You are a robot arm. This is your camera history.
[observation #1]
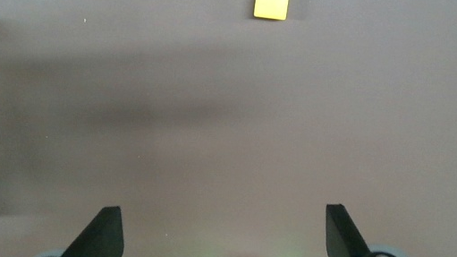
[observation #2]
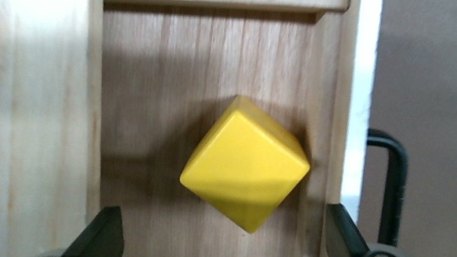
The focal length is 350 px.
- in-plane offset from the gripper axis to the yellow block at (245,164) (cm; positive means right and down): [+1.0, -2.0]
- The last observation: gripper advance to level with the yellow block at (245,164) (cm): 0.7
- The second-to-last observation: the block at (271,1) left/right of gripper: right
